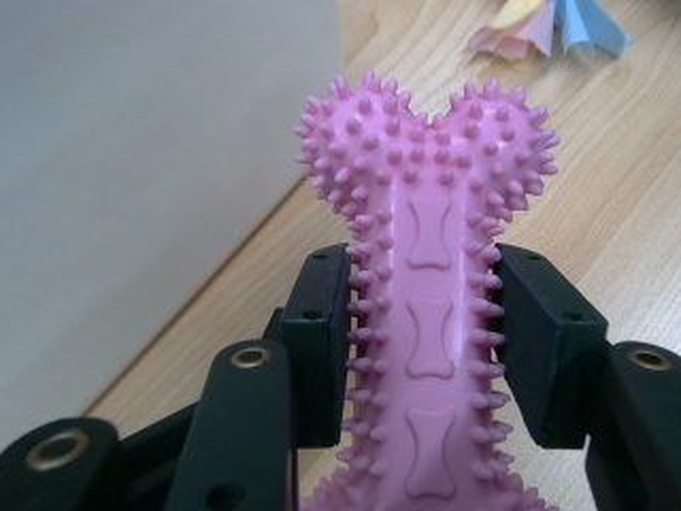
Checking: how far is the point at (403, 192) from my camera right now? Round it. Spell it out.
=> nine centimetres
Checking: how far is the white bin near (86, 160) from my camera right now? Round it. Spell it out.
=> twelve centimetres
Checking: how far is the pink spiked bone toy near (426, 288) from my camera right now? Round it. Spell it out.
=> eight centimetres
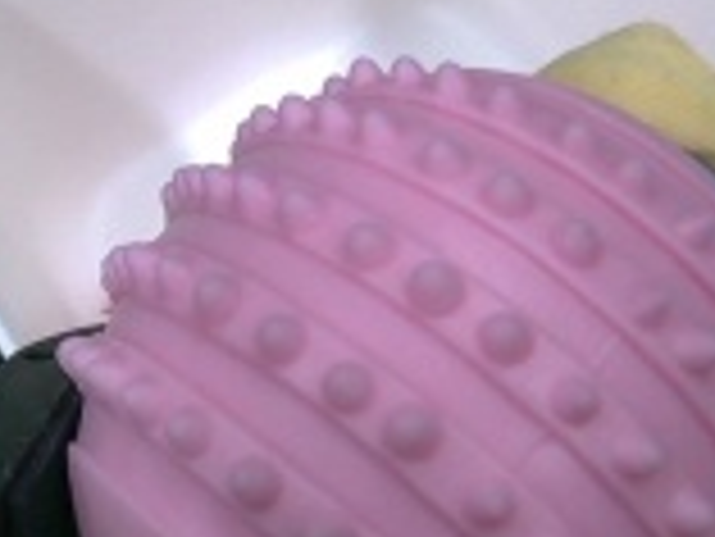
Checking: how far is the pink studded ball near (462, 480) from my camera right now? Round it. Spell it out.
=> six centimetres
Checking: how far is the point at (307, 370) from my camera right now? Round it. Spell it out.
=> six centimetres
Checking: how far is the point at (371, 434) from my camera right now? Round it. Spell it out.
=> six centimetres
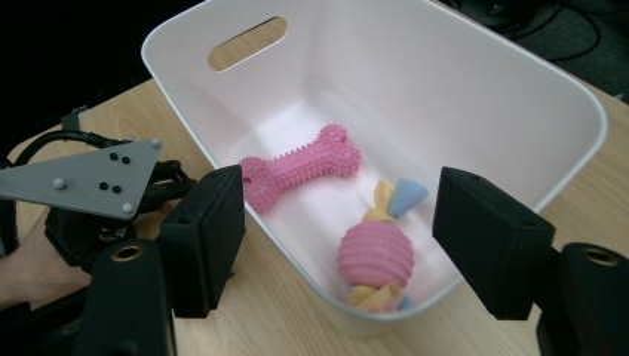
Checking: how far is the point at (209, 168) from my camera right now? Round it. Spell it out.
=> thirty-five centimetres
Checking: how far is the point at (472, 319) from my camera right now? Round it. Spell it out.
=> twenty-five centimetres
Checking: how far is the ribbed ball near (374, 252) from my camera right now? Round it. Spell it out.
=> twenty-two centimetres
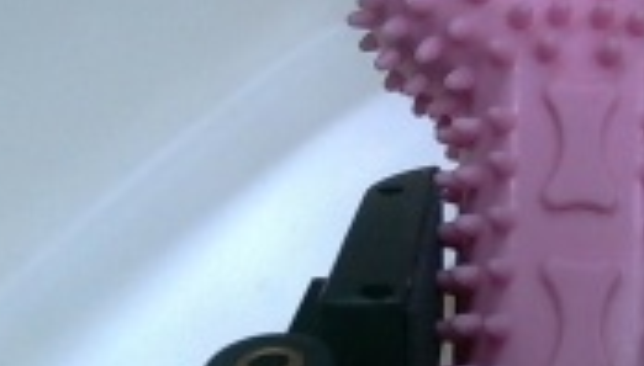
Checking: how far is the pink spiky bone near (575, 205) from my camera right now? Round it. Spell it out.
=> eight centimetres
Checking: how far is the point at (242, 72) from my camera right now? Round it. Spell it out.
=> thirty-five centimetres
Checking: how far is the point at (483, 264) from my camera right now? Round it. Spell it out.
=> eight centimetres
